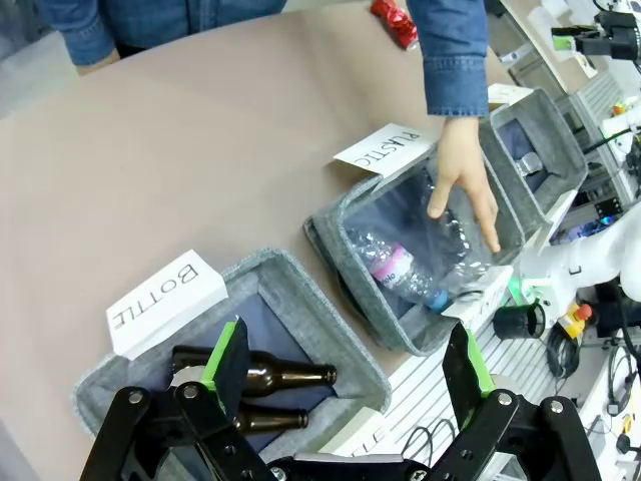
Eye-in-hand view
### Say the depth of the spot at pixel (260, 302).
44.2 cm

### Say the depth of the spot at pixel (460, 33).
34.7 cm

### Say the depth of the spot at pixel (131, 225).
40.6 cm

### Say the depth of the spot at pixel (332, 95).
54.9 cm

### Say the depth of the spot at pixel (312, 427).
41.1 cm

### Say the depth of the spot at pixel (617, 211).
133.5 cm

